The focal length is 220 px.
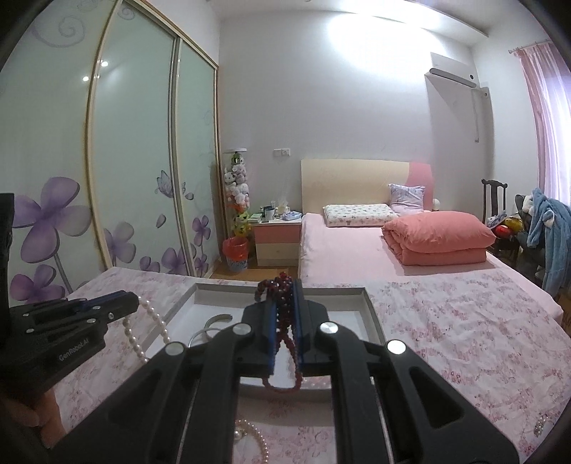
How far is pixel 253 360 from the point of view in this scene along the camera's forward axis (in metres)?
0.07

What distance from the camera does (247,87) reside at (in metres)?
2.02

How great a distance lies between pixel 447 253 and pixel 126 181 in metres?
1.90

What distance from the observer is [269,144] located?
2184 mm

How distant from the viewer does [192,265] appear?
1689mm

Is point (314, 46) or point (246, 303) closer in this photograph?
point (246, 303)

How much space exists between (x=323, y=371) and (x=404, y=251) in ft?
4.17

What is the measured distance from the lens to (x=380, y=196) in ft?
6.98

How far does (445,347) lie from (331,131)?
2.24m

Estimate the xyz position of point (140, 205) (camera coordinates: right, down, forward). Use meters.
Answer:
(-0.883, -0.172, 1.129)

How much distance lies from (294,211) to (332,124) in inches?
40.37

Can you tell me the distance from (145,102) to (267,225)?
1.50 meters

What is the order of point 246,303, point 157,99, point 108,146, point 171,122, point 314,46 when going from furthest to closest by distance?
1. point 314,46
2. point 171,122
3. point 157,99
4. point 108,146
5. point 246,303

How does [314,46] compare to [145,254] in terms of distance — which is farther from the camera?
[314,46]

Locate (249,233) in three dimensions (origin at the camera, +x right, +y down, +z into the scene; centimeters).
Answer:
(-35.7, 0.5, 225.1)

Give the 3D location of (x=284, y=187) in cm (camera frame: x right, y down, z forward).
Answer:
(0.0, -48.1, 229.2)

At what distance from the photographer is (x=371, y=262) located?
1200 millimetres

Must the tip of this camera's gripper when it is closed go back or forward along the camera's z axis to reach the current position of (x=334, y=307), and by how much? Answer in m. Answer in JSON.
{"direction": "forward", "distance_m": 0.238}

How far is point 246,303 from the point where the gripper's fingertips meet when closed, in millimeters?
284

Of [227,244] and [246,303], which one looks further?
[227,244]

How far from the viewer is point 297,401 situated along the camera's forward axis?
195mm

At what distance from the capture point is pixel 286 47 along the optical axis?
183.2cm

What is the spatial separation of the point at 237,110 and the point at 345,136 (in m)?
1.20

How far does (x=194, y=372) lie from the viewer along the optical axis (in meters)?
0.06

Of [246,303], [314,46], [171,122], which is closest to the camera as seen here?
[246,303]

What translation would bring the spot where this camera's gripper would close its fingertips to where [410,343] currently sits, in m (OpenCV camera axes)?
(0.187, 0.128, 0.129)

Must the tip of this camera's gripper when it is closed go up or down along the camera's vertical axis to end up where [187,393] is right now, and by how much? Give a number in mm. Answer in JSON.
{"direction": "down", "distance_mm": 19}
